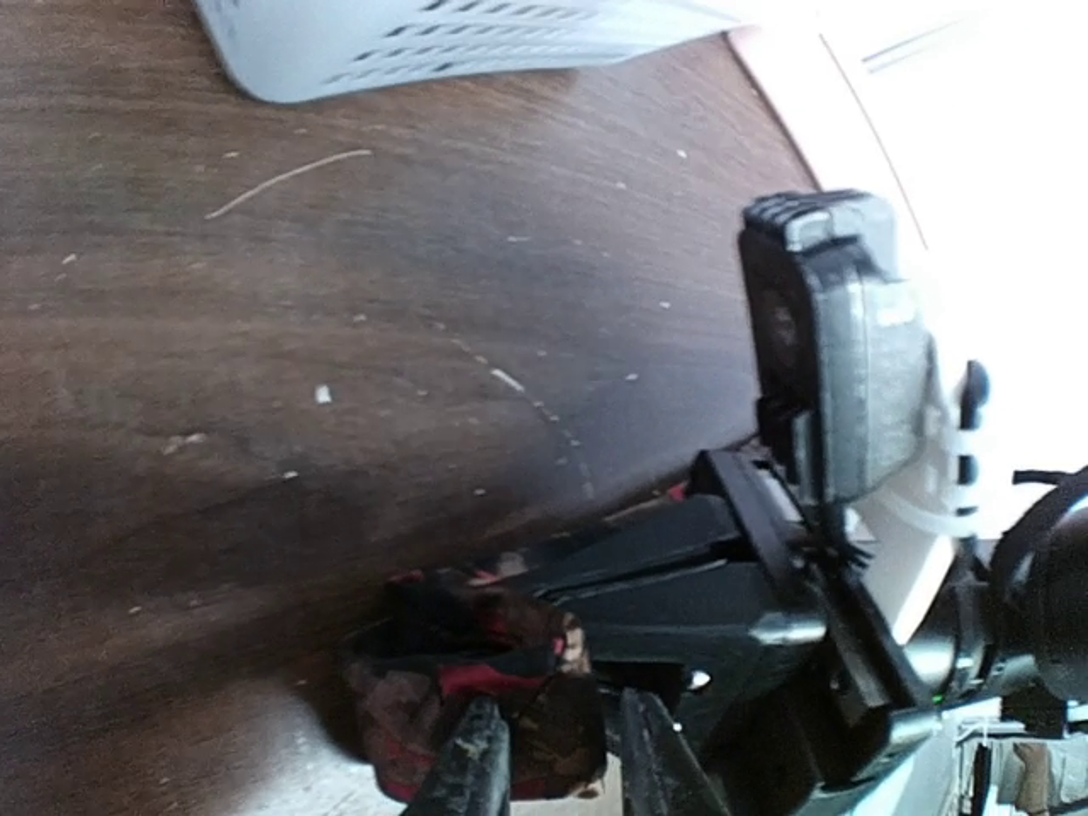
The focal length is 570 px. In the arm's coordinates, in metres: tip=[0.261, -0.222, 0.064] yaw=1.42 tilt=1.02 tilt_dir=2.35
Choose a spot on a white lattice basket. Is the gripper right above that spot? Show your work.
White lattice basket: at (284, 50)
Going straight down, the gripper lands at: (565, 716)
Error right in the image ~ -0.072 m
Error up in the image ~ 0.133 m
Image right, in the arm's axes = (cos(yaw), sin(yaw)) = (cos(1.42), sin(1.42)) = (0.150, 0.989)
Image up, in the arm's axes = (-sin(yaw), cos(yaw)) = (-0.989, 0.150)
Move = error right * image right + error up * image up = -0.072 * (0.150, 0.989) + 0.133 * (-0.989, 0.150) = (-0.142, -0.051) m
Goal = tip + move = (0.261, -0.222) + (-0.142, -0.051) = (0.119, -0.273) m
Length of the move = sqrt((-0.142)**2 + (-0.051)**2) = 0.151 m
Lined up (within 0.02 m)? 0.151 >= 0.02, so no
